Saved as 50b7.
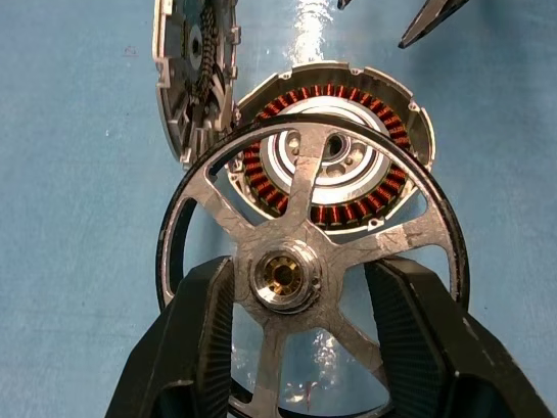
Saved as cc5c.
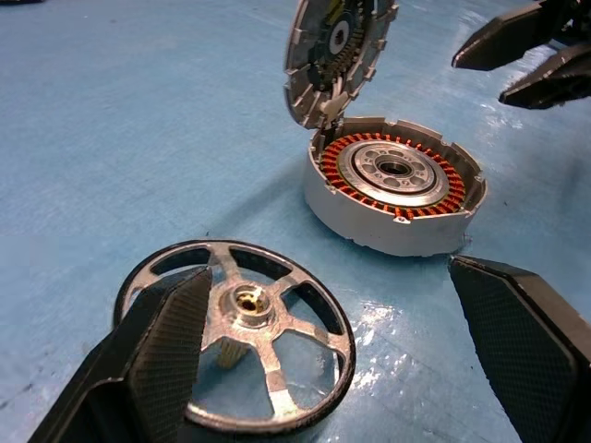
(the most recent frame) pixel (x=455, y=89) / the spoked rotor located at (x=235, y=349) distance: 34.4 centimeters
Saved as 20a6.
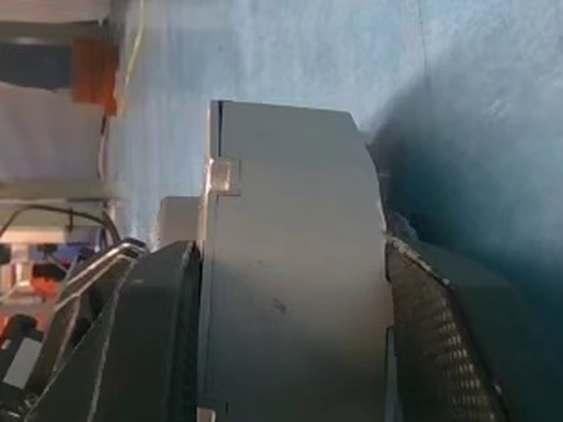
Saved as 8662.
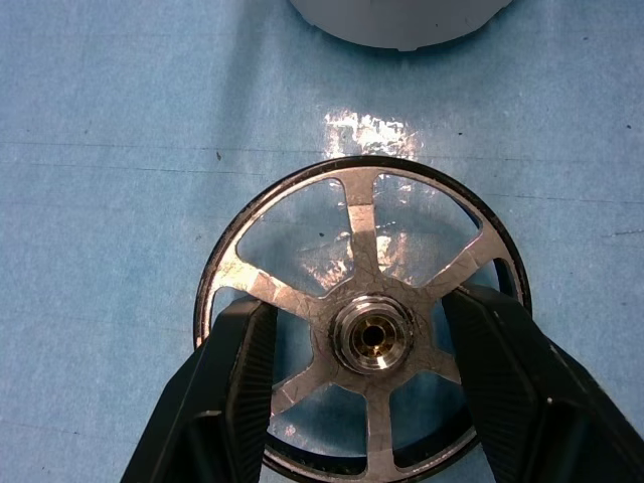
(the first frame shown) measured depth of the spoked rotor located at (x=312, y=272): 9.5 centimeters
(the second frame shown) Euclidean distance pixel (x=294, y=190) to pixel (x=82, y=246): 11.3 centimeters
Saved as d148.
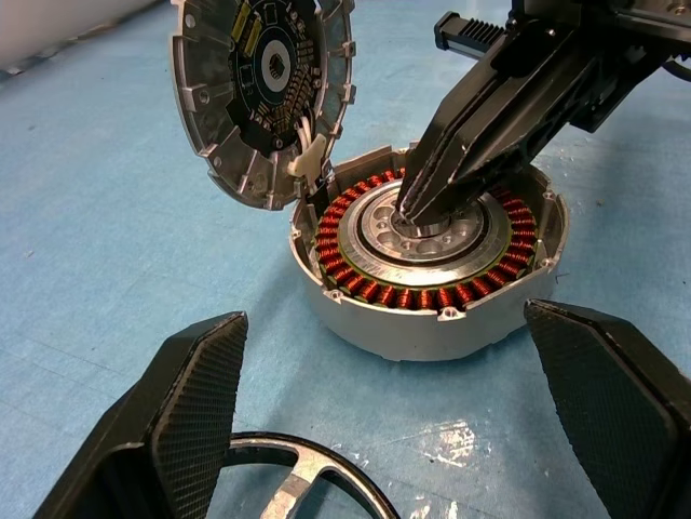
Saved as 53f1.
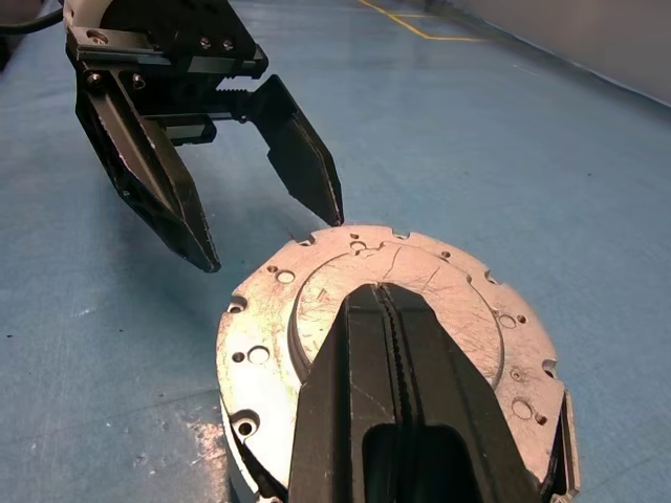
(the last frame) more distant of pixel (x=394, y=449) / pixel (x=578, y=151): pixel (x=578, y=151)
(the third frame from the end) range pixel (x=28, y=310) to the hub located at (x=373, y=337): 12.3 centimeters
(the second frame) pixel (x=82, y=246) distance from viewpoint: 16.5 centimeters
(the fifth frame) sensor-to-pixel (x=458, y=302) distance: 12.9 centimeters
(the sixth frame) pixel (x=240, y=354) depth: 10.0 centimeters
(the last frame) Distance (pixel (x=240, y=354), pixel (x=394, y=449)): 4.9 centimeters
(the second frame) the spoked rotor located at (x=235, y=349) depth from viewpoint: 13.2 centimeters
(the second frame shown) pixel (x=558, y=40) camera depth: 19.6 centimeters
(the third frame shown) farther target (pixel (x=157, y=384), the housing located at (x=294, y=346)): the housing located at (x=294, y=346)
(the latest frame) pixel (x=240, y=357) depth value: 9.9 centimeters
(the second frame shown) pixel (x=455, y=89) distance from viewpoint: 36.0 centimeters
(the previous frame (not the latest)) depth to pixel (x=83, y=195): 24.7 centimeters
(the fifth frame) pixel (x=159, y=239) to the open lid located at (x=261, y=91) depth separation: 7.5 centimeters
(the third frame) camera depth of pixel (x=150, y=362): 7.1 centimeters
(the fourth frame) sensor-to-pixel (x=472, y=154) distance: 12.6 centimeters
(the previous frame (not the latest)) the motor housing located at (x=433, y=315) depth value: 11.6 centimeters
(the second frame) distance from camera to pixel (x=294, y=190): 21.4 centimeters
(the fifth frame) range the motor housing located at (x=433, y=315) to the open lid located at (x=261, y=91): 8.8 centimeters
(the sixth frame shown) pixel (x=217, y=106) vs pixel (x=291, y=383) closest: pixel (x=291, y=383)
